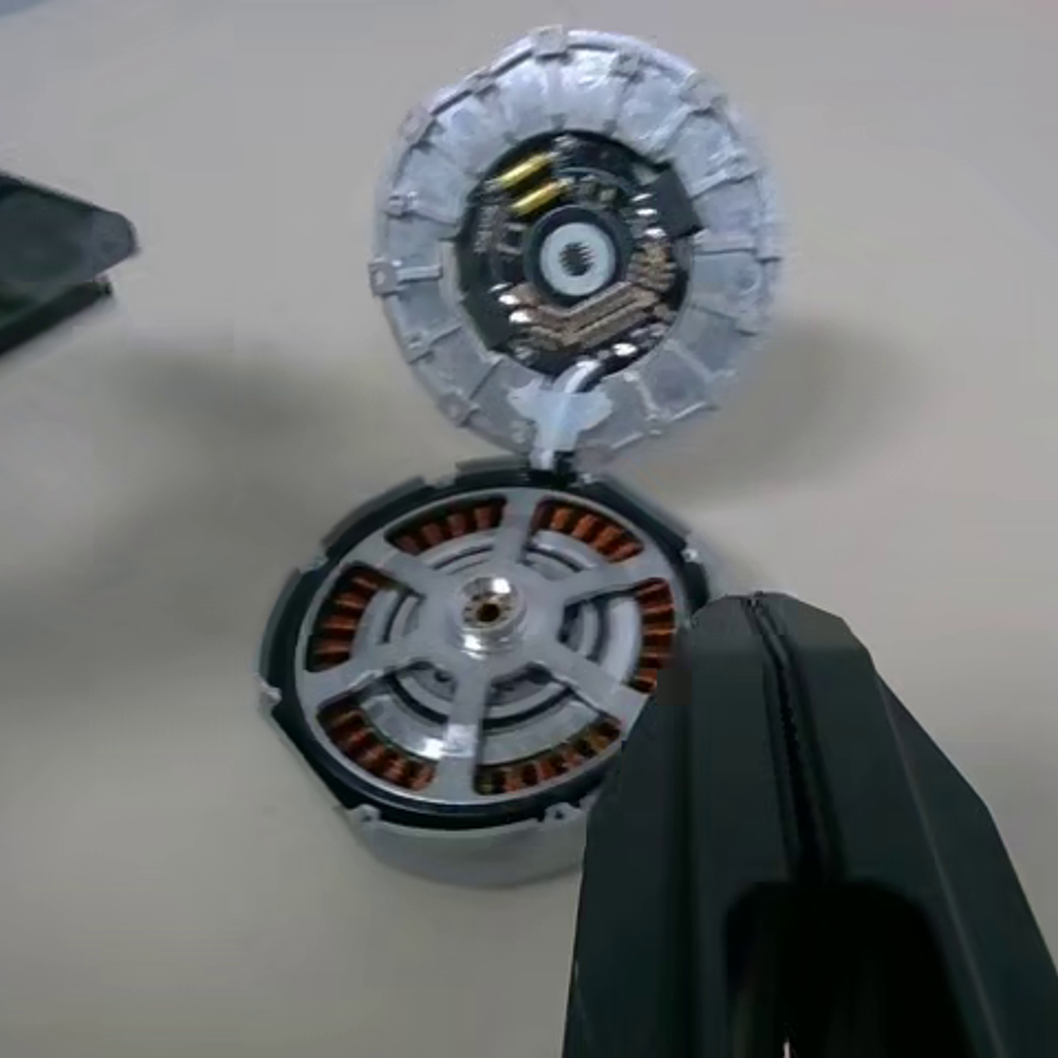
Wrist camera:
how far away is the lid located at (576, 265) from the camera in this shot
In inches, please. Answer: 8.0 in
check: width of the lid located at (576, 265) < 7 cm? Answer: no
